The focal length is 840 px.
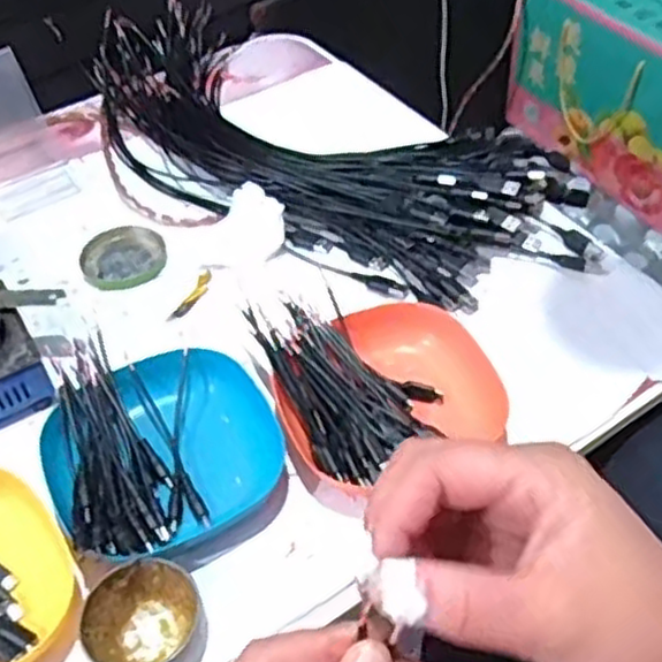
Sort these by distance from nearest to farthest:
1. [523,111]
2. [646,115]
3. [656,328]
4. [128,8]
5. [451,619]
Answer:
[451,619] → [656,328] → [128,8] → [646,115] → [523,111]

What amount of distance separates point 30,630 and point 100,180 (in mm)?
412

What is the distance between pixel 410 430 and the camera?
52.4 cm

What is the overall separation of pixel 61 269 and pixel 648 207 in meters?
0.76

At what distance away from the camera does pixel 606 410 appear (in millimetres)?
560

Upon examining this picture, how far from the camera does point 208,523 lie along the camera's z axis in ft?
1.67

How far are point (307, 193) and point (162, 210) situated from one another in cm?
12.5

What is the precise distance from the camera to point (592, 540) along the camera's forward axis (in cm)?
26.7

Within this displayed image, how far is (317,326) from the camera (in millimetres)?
566

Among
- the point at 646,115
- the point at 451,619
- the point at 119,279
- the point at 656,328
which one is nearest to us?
the point at 451,619

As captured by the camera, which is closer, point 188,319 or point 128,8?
point 188,319

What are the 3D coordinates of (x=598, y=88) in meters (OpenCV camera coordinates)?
(0.343, -0.312, 1.064)

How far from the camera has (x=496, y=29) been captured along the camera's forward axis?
1.10 meters

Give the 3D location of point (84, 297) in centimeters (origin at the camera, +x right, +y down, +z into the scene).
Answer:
(-19.1, -2.6, 65.4)

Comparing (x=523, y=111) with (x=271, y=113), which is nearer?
(x=271, y=113)

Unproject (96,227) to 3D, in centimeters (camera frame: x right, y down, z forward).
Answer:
(-19.8, -8.8, 71.3)

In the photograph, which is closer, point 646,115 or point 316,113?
point 316,113

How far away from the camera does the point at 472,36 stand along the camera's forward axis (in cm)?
108.5

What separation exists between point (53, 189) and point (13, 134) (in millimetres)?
65

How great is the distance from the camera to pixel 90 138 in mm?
792

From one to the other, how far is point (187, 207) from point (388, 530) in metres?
0.49

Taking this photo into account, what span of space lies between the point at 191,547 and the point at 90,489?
69 mm

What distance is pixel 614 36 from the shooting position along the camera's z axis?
3.301 ft
